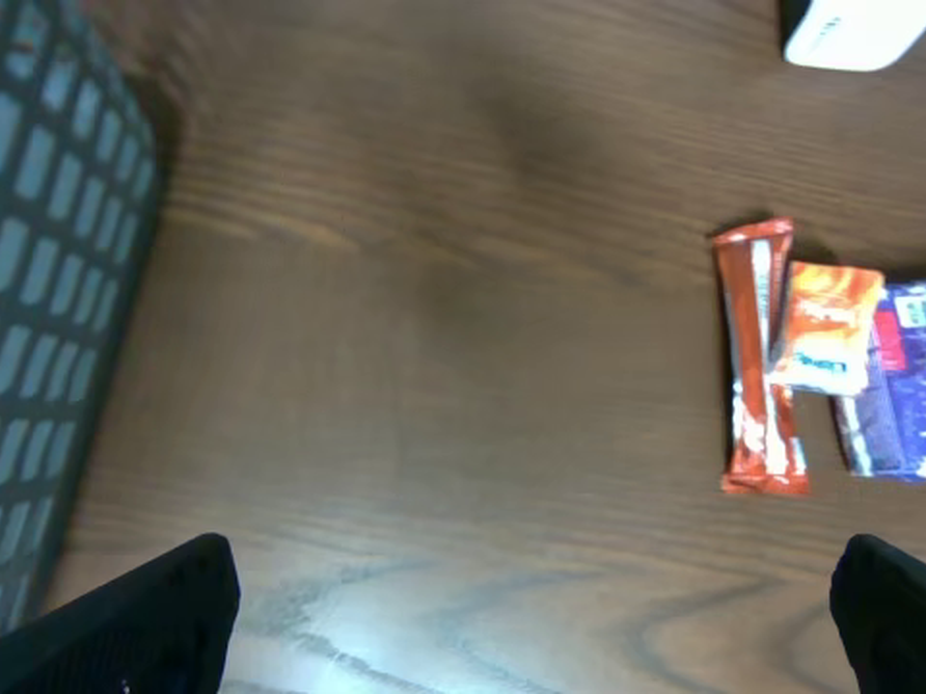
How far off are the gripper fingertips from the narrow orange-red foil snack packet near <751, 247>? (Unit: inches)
14.0 in
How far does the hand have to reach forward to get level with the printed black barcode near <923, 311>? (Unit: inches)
10.9 in
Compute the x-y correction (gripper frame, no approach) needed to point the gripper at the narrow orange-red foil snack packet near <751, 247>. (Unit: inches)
5.6 in to the right, then 1.9 in down
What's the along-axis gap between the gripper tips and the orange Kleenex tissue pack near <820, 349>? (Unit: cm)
25.1 cm
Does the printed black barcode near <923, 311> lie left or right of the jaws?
right
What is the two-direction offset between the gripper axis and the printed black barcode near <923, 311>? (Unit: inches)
9.3 in to the right, then 2.9 in down
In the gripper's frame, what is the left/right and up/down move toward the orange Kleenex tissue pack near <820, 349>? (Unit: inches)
6.5 in to the right, then 3.4 in down
